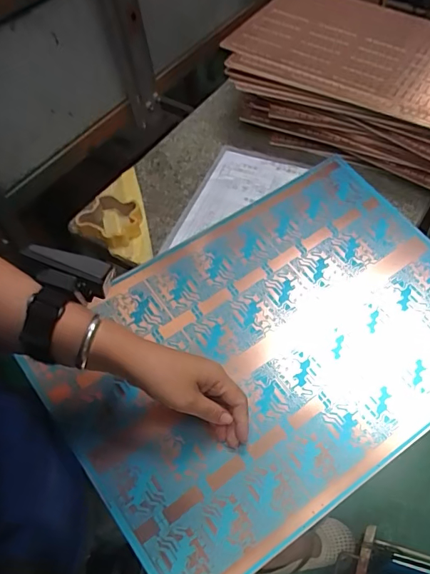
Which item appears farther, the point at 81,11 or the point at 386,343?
the point at 81,11

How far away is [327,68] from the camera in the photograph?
67.3cm

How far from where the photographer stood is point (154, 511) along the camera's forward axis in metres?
0.421

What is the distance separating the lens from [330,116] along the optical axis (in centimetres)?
66.9

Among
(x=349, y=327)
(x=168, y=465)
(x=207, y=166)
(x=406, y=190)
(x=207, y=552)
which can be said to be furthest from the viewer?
(x=207, y=166)

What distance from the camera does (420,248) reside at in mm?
539

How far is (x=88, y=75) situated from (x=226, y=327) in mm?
347

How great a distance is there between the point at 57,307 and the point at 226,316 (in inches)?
7.71

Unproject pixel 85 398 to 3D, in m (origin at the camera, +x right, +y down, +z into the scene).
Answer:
(-0.136, 0.130, 0.502)

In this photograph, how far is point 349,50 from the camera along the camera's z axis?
0.709 metres

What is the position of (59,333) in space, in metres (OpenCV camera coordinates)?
(-0.125, 0.047, 0.402)

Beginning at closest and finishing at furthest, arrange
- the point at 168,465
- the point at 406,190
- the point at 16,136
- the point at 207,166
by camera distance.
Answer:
1. the point at 168,465
2. the point at 16,136
3. the point at 406,190
4. the point at 207,166

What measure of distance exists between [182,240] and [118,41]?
0.249 m

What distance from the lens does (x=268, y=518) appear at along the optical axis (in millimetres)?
397

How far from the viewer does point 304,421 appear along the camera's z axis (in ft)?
1.469

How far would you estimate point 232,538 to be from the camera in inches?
15.47

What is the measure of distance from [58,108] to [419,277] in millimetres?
473

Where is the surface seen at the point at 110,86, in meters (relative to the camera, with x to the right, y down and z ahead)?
(-0.118, -0.237, 0.661)

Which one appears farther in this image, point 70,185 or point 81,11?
point 70,185

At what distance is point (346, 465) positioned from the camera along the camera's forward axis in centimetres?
41.2

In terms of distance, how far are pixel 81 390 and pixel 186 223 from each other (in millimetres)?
267

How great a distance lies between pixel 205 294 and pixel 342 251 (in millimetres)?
184
